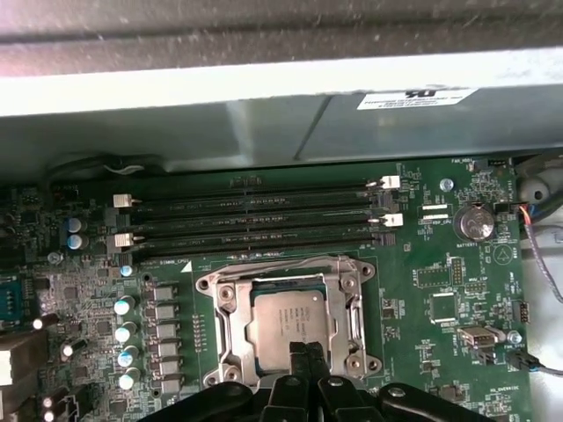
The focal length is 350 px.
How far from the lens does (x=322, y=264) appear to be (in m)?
0.200

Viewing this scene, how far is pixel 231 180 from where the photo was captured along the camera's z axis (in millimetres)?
199

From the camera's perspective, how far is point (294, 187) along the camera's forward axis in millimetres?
200

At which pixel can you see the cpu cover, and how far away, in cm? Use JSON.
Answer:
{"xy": [290, 268], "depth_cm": 19.9}

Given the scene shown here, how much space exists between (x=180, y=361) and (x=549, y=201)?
0.248 metres

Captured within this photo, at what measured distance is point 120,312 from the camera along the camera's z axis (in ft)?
0.618

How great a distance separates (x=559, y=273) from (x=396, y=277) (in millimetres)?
119

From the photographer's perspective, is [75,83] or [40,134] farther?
[40,134]

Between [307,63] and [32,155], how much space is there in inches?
5.42

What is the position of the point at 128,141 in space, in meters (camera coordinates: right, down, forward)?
(-0.062, -0.031, 0.142)

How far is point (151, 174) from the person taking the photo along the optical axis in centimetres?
19.7

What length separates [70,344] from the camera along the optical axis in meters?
0.184

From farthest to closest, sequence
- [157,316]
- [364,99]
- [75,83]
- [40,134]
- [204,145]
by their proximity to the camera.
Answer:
[157,316] → [204,145] → [40,134] → [364,99] → [75,83]

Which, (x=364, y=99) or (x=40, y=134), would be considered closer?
(x=364, y=99)

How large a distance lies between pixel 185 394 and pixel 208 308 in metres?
0.051

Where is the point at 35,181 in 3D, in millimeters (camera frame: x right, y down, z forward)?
(-133, -19, 187)

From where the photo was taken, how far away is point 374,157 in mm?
199

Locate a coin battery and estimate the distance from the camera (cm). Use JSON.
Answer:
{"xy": [477, 221], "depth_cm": 20.2}

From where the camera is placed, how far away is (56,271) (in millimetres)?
194
